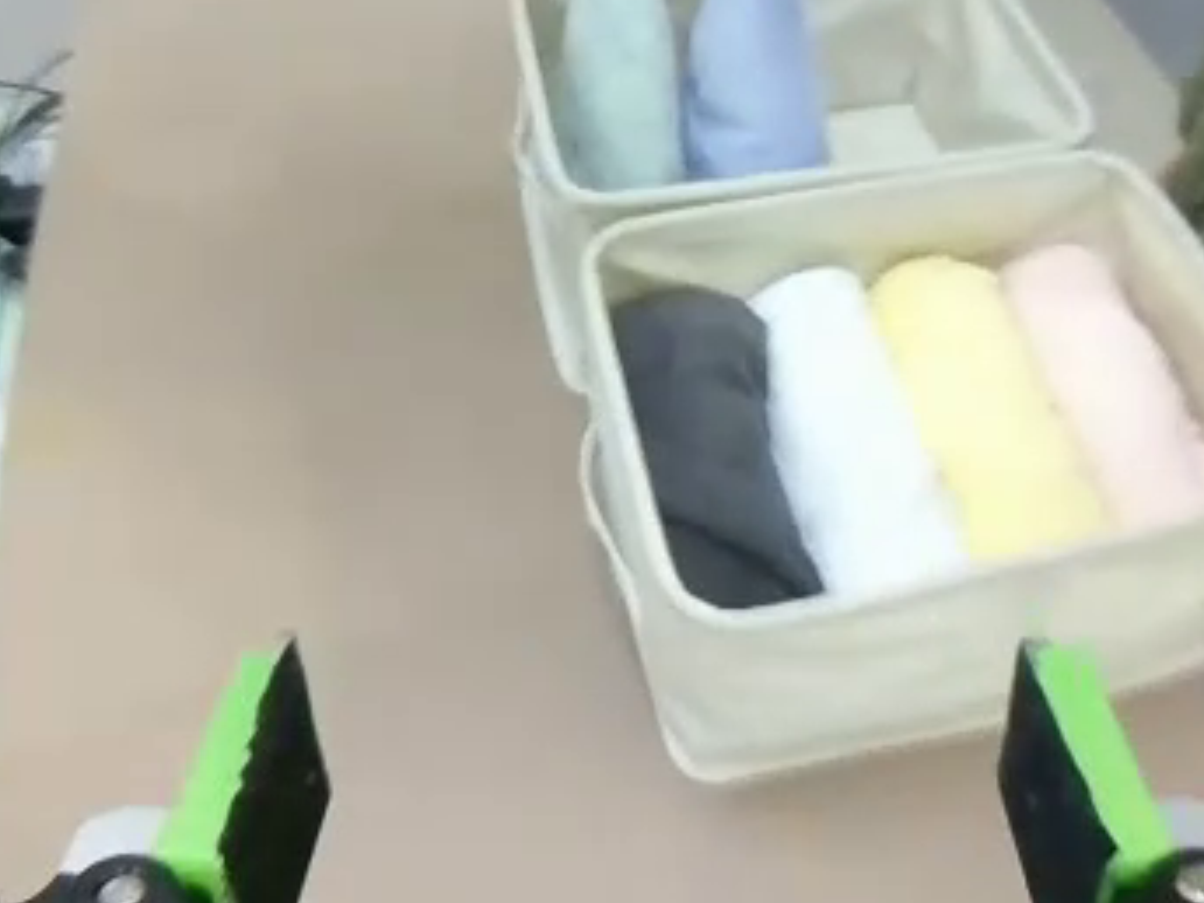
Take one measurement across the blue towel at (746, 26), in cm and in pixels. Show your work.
True span ≈ 6.3 cm
Endpoints: (691, 30), (806, 23)
Apparent span = √((806 - 691)² + (30 - 23)²) = 115 px
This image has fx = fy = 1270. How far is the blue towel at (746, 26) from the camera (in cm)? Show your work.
Distance = focal length × true span / apparent span = 1270 × 6.3 / 115 = 69.6 cm
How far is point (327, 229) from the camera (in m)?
0.771
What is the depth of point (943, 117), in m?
0.787
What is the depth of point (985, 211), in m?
0.613
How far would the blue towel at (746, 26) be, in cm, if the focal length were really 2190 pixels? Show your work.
Distance = focal length × true span / apparent span = 2190 × 6.3 / 115 = 120.0 cm
